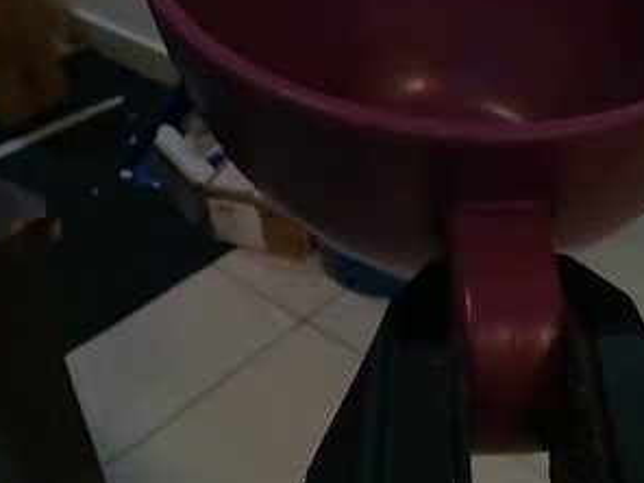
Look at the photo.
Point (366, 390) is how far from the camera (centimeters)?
Its depth is about 8.4 cm.
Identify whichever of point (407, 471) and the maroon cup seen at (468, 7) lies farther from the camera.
The maroon cup seen at (468, 7) is deeper.
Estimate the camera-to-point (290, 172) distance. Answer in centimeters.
Maybe 10.4 cm.
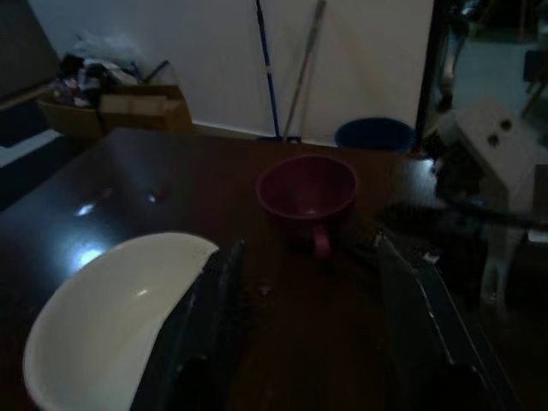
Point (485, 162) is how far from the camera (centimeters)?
Its depth is about 20.5 cm.
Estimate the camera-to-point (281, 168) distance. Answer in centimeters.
Maybe 38.6 cm.
